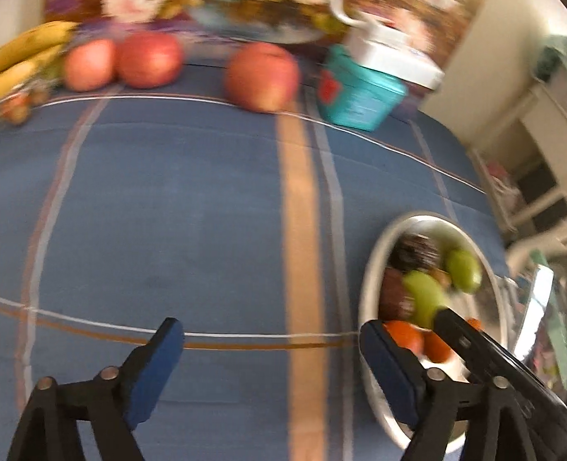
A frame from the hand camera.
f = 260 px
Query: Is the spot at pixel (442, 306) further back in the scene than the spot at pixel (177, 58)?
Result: Nope.
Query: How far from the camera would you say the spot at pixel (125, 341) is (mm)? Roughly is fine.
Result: 124
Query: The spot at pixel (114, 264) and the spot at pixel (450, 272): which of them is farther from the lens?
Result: spot at pixel (450, 272)
